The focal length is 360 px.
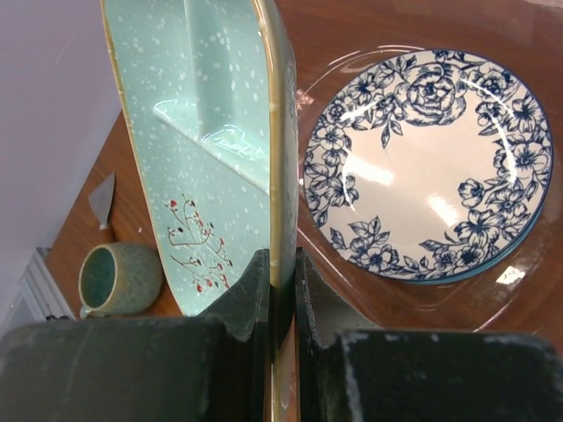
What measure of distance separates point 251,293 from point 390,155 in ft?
0.951

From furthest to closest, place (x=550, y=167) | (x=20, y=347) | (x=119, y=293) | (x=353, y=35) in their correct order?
(x=119, y=293) → (x=353, y=35) → (x=550, y=167) → (x=20, y=347)

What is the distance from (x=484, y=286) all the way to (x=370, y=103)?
207mm

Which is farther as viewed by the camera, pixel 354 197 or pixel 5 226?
pixel 5 226

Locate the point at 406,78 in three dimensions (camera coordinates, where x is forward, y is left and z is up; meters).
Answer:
(0.349, -0.122, 0.130)

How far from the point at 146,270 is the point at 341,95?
35.4cm

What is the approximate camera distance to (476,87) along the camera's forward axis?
0.316 metres

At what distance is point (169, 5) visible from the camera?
154mm

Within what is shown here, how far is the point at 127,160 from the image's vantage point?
0.662 m

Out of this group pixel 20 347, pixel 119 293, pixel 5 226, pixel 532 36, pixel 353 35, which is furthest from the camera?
pixel 5 226

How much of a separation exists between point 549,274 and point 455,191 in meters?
0.104

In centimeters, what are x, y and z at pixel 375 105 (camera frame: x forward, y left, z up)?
(36.5, -9.6, 10.7)

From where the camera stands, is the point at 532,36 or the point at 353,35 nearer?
the point at 532,36

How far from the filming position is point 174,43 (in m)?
0.163

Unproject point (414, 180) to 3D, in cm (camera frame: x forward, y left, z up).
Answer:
(33.7, -12.5, 2.8)

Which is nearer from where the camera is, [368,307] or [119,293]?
[368,307]

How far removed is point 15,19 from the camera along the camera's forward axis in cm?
55.9

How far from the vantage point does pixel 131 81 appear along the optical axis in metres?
0.172

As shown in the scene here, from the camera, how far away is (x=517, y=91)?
0.959ft

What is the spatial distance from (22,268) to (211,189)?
31.38 inches

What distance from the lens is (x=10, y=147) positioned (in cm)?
64.2

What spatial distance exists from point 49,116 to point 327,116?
0.553 metres

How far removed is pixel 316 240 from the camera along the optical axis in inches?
16.72
